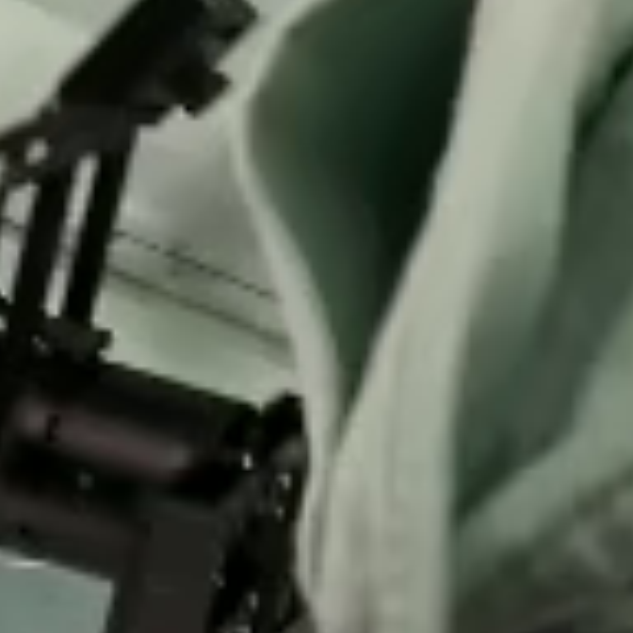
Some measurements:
Question: what depth is the point at (82, 550) at
In millimeters, please.
Answer: 385mm

Question: How far into the scene is the point at (23, 504), counting from the camera in millimeters?
Answer: 388mm

Question: distance camera the point at (115, 511)
In millimeters, please.
Answer: 380mm

Question: I'm wondering how far the point at (174, 438) is from the point at (115, 511). In millimeters, please.
Answer: 24mm

Question: Does the camera see the point at (16, 75) from a shorter distance than the point at (108, 478)?
Answer: no

Question: Could you estimate how far the point at (174, 438) is from the camera in millimeters?
Answer: 378mm

